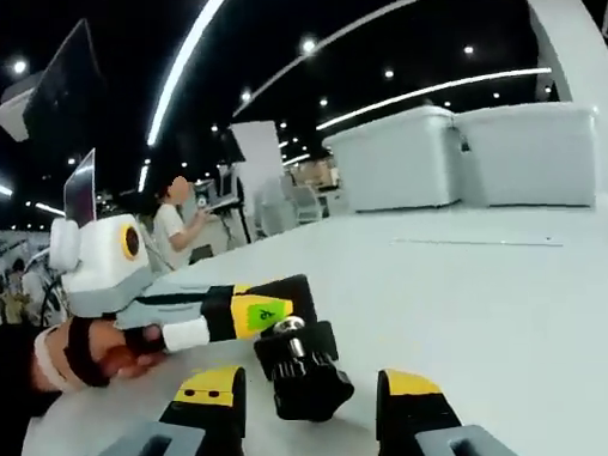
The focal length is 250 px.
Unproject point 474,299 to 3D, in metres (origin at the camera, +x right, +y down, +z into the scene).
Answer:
(0.144, 0.058, 0.171)

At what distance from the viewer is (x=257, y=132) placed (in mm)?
4371

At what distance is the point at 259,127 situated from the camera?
14.450 feet

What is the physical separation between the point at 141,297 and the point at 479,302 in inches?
10.78

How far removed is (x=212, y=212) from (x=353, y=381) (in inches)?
73.66

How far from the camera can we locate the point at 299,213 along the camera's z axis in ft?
11.88

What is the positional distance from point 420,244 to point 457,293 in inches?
6.84

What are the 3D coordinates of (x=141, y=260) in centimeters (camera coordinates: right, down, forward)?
(-13.1, 2.3, 17.2)

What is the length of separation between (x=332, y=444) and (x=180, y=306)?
5.22 inches

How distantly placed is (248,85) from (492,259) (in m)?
4.24

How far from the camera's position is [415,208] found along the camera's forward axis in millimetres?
698

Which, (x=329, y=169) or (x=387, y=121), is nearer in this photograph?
(x=387, y=121)

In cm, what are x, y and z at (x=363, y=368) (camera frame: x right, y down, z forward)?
(3.7, 8.7, 13.7)

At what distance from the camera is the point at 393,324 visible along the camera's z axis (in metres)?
0.18

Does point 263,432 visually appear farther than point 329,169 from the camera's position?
No

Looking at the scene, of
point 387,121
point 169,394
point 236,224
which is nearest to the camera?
point 169,394

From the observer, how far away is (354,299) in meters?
0.24

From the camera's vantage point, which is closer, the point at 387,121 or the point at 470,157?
the point at 470,157

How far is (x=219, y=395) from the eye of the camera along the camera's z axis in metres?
0.07

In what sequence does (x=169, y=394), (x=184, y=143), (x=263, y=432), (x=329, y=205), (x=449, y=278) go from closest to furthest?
(x=263, y=432) → (x=169, y=394) → (x=449, y=278) → (x=184, y=143) → (x=329, y=205)

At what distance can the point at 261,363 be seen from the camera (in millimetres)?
132

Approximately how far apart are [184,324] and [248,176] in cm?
419.4

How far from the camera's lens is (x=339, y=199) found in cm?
307.2
